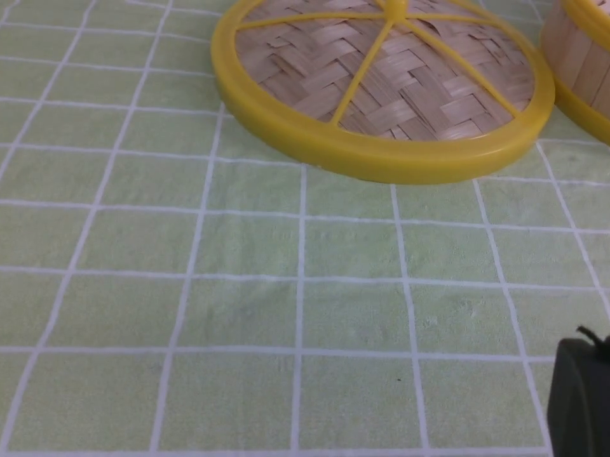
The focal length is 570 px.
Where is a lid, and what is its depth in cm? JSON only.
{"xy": [395, 89], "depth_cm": 33.8}
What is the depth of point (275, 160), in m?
0.320
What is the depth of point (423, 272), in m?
0.282
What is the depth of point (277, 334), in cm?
24.5
